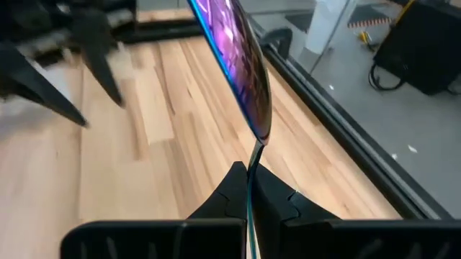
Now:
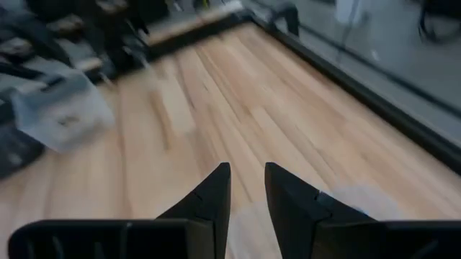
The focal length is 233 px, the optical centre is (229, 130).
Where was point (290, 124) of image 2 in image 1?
[276, 156]
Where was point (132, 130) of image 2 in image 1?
[93, 123]
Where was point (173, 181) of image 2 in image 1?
[141, 199]
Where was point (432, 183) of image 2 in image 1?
hidden
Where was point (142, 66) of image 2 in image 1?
[115, 47]
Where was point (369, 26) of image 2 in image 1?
[332, 62]
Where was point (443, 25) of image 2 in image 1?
[386, 78]
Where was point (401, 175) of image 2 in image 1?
hidden
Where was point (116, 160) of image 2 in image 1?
[68, 157]
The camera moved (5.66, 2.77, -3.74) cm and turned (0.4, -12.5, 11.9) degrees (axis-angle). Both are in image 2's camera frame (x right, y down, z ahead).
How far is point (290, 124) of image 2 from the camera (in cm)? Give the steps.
Same point in image 1: (276, 156)
Lens distortion: small
Without the rotation = (276, 156) rotated by (-0.4, 12.5, -11.9) degrees = (337, 143)
Parallax in x = 337 - 290 = 47 px
Pixels from centre = 337 - 229 = 108 px
Depth = (focal length * move right - pixels from centre * move ahead) / parallax = (233 * 5.66 - 108 * (-3.74)) / 47 = (1318.78 - (-403.92)) / 47 = 1722.7 / 47 = 36.7 cm
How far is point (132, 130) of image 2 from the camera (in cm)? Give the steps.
Same point in image 1: (93, 123)
Lens distortion: small
Without the rotation = (93, 123) rotated by (-0.4, 12.5, -11.9) degrees = (155, 146)
Parallax in x = 155 - 132 = 23 px
Pixels from centre = 155 - 229 = -74 px
Depth = (focal length * move right - pixels from centre * move ahead) / parallax = (233 * 5.66 - (-74) * (-3.74)) / 23 = (1318.78 - 276.76) / 23 = 1042.02 / 23 = 45.3 cm
